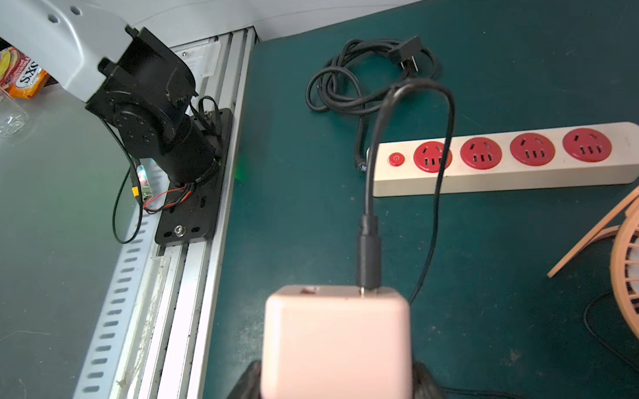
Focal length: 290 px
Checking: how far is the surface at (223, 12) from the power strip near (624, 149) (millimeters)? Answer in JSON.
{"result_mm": 603}

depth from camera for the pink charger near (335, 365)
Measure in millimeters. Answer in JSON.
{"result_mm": 74}

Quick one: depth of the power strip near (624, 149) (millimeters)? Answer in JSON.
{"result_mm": 260}

